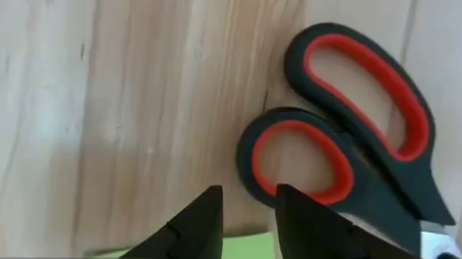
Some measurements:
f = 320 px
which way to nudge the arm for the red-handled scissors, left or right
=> Right.
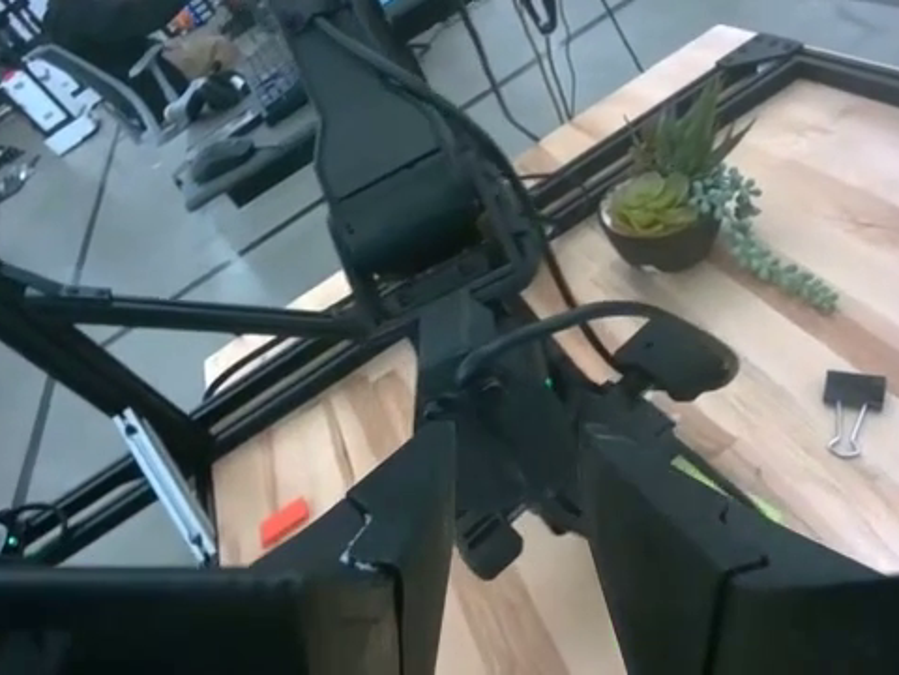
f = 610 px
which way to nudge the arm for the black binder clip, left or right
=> Right.
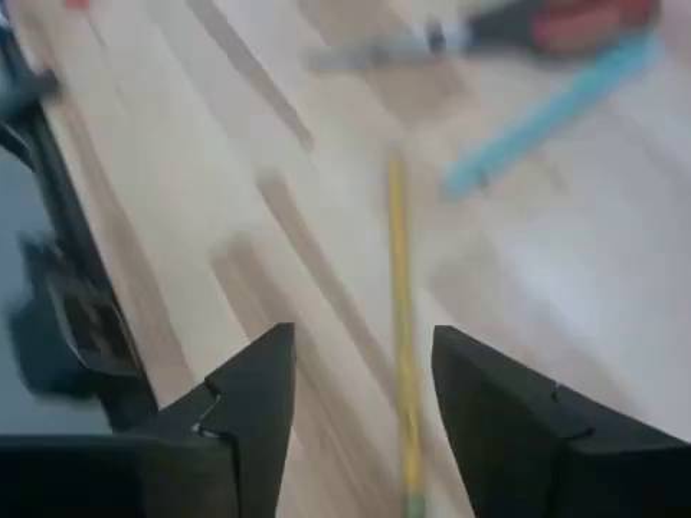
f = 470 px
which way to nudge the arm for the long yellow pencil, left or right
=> Right.
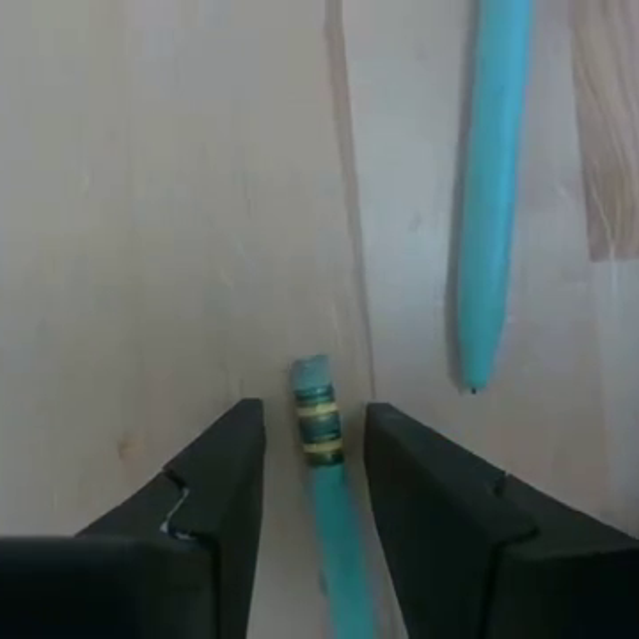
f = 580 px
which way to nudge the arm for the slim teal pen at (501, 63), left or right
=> Right.
